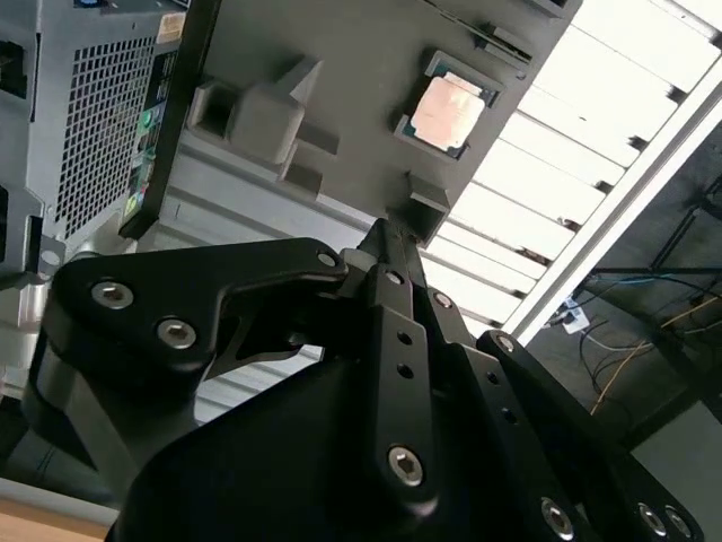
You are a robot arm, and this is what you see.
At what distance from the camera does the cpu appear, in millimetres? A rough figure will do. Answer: Approximately 317 millimetres.
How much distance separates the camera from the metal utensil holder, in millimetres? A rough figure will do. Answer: Not found.
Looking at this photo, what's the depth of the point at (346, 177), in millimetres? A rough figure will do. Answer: Approximately 360 millimetres.
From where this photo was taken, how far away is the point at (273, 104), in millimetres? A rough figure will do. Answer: Approximately 199 millimetres.
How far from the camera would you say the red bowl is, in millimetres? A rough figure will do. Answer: No red bowl in this image.
